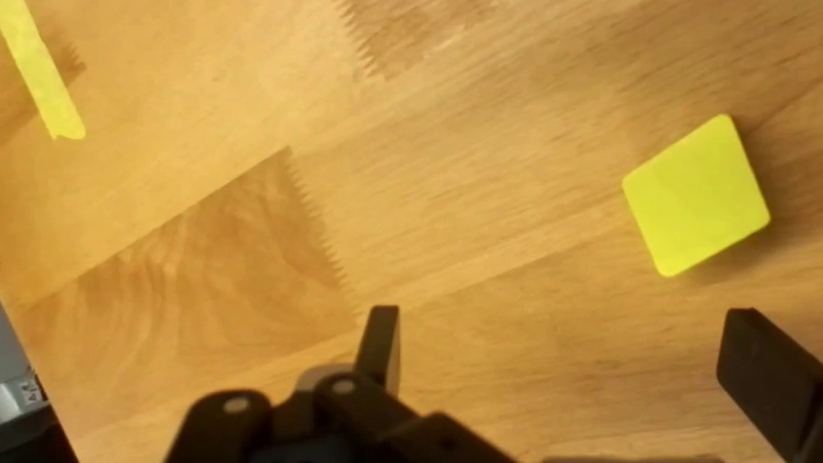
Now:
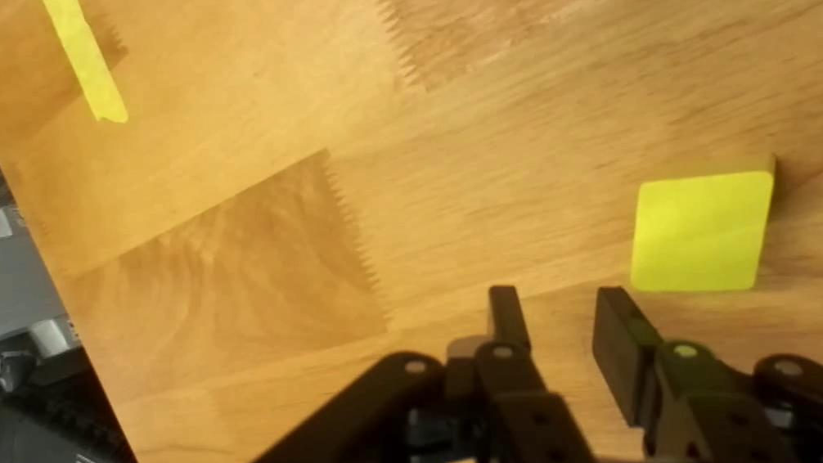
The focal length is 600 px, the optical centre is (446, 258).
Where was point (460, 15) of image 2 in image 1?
[415, 5]
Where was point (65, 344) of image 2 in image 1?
[17, 409]
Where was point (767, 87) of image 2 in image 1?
[705, 48]
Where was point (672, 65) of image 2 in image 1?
[617, 35]
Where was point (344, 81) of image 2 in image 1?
[304, 77]
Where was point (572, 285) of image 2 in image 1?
[538, 259]
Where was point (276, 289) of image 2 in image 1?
[242, 296]
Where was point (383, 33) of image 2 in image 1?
[341, 27]
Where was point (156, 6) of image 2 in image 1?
[114, 19]
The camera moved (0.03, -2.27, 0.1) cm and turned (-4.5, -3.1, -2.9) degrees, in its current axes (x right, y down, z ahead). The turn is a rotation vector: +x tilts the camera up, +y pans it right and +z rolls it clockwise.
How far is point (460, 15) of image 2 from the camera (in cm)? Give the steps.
In image 1: (415, 5)
Lens distortion: small
Corrected for the turn = (415, 5) rotated by (4.5, 3.1, 2.9) degrees = (461, -53)
Shift in y = -53 - 15 = -68 px
Pixels from centre = -53 - 258 = -311 px
Depth = (focal length × move down - pixels from centre × move ahead) / shift = (600 × (-2.27) - (-311) × 0.1) / (-68) = (-1362 - (-31.1)) / (-68) = -1330.9 / (-68) = 19.6 cm
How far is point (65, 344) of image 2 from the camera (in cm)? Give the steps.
In image 1: (17, 409)
Lens distortion: small
Corrected for the turn = (17, 409) rotated by (4.5, 3.1, 2.9) degrees = (65, 335)
Shift in y = 335 - 344 = -9 px, too small to triangulate
Depth by eye ≈ 157.2 cm
